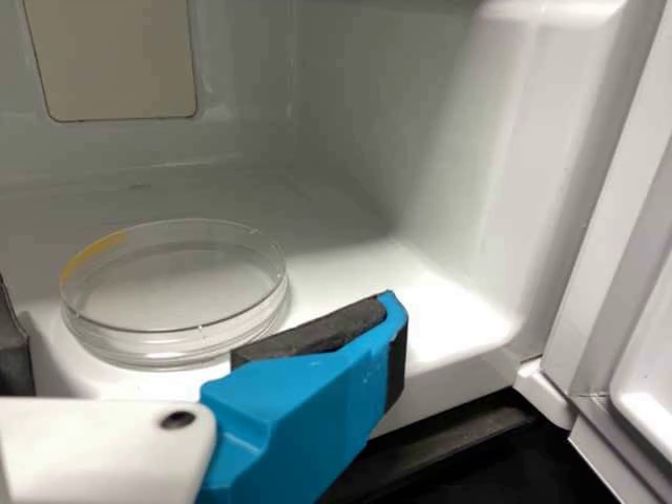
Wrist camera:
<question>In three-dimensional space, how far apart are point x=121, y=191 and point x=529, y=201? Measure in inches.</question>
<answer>~11.2 in</answer>
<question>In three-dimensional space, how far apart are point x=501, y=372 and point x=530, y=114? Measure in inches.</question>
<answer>~4.6 in</answer>
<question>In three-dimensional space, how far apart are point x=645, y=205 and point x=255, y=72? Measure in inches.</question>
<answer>~12.6 in</answer>
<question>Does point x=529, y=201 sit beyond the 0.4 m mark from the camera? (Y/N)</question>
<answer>N</answer>
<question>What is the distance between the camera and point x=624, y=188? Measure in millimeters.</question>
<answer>~160 mm</answer>
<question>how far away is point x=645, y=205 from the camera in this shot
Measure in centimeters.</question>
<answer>~15.3 cm</answer>
